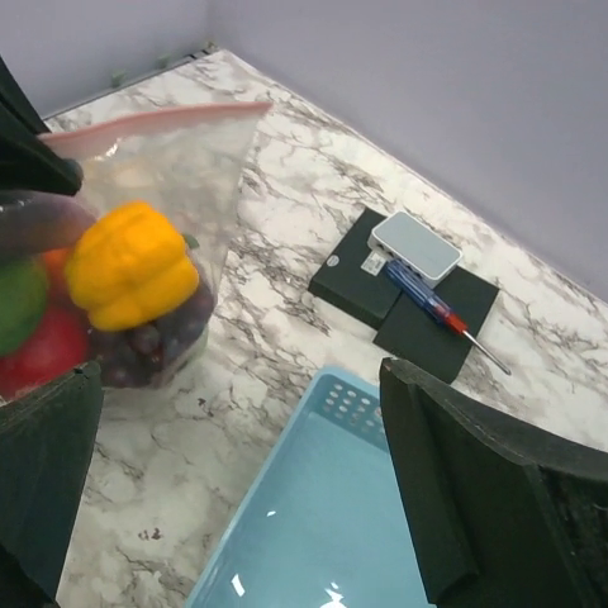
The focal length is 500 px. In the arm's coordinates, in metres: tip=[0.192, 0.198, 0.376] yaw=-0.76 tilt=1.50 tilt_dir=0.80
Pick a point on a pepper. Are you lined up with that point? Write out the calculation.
Pepper: at (129, 271)
Going straight down, the gripper lands at: (215, 551)
Offset right in the picture: about -0.065 m
Offset up in the picture: about 0.132 m
Picture right, in the arm's axes = (cos(yaw), sin(yaw)) = (cos(-0.76), sin(-0.76)) = (0.725, -0.689)
Picture up, in the arm's axes = (-sin(yaw), cos(yaw)) = (0.689, 0.725)
Move = offset right * picture right + offset up * picture up = -0.065 * (0.725, -0.689) + 0.132 * (0.689, 0.725) = (0.044, 0.140) m
New position = tip + move = (0.192, 0.198) + (0.044, 0.140) = (0.236, 0.338) m
Distance to move = sqrt(0.044^2 + 0.140^2) = 0.147 m
Lined up (within 0.02 m)? 0.147 >= 0.02, so no
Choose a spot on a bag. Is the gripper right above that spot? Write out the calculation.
Bag: at (18, 285)
Going straight down, the gripper lands at: (215, 551)
Offset right in the picture: about -0.126 m
Offset up in the picture: about 0.111 m
Picture right, in the arm's axes = (cos(yaw), sin(yaw)) = (cos(-0.76), sin(-0.76)) = (0.725, -0.689)
Picture up, in the arm's axes = (-sin(yaw), cos(yaw)) = (0.689, 0.725)
Move = offset right * picture right + offset up * picture up = -0.126 * (0.725, -0.689) + 0.111 * (0.689, 0.725) = (-0.015, 0.167) m
New position = tip + move = (0.192, 0.198) + (-0.015, 0.167) = (0.177, 0.365) m
Distance to move = sqrt((-0.015)^2 + 0.167^2) = 0.168 m
Lined up (within 0.02 m)? 0.168 >= 0.02, so no
